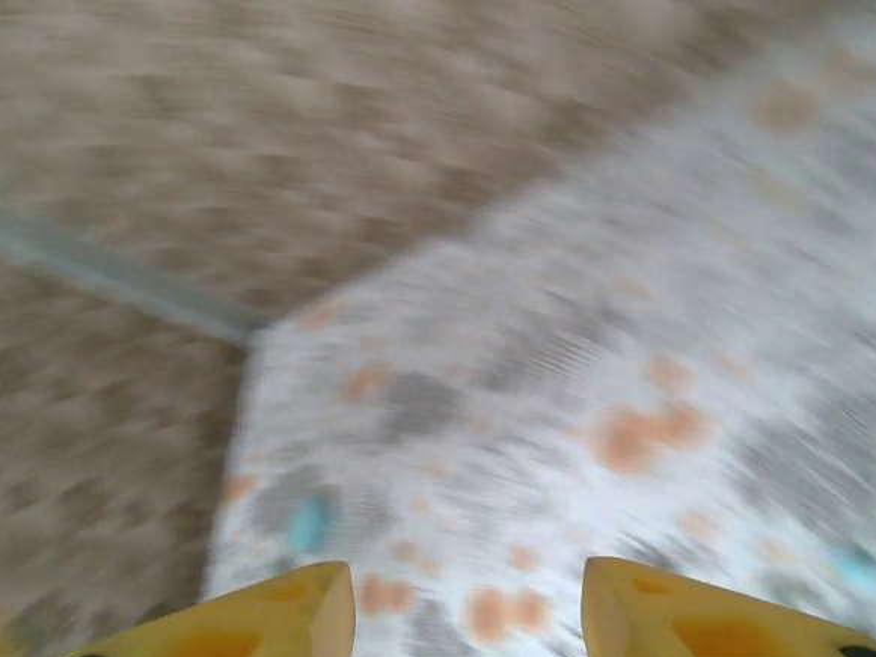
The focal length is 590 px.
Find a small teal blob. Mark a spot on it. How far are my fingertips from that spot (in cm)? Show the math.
Where the fingertips would meet: pixel (468, 585), depth ≈ 9.3 cm
Small teal blob: pixel (308, 534), depth ≈ 65.7 cm
Ahead = object depth − fingertip depth = 65.7 − 9.3 = 56.4 cm
Right of the fingertips ≈ -17.2 cm
Down from the fingertips ≈ 15.8 cm
Straight-line distance = √(ahead² + right² + down²) = √(56.4² + (-17.2)² + 15.8²) = 61.0 cm
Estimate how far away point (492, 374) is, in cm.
54.1
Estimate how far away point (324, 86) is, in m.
0.543
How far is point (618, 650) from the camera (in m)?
0.075
